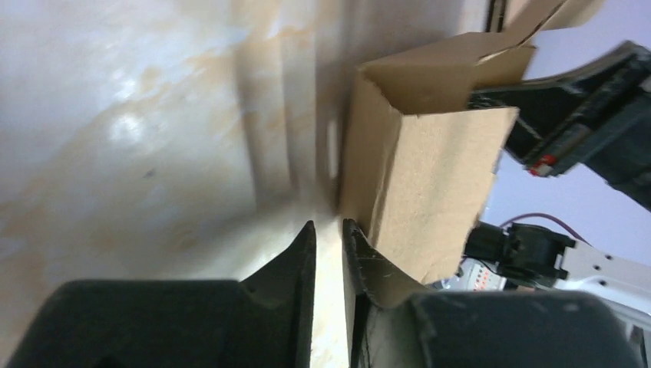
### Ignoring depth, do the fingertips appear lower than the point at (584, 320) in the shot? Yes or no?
No

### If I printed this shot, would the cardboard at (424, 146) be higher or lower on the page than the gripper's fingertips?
Higher

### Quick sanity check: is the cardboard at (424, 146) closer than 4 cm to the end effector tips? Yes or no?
No

